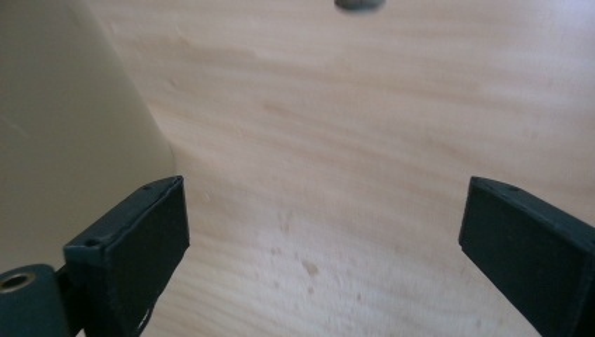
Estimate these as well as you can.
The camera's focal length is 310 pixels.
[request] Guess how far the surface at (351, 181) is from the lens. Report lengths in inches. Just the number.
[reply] 7.2
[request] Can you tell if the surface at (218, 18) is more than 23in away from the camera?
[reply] no
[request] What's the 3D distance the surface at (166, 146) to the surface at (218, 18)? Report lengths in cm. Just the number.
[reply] 17.2
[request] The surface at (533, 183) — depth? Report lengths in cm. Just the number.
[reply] 16.8
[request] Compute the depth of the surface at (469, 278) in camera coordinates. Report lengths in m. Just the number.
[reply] 0.145
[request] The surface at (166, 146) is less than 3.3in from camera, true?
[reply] no
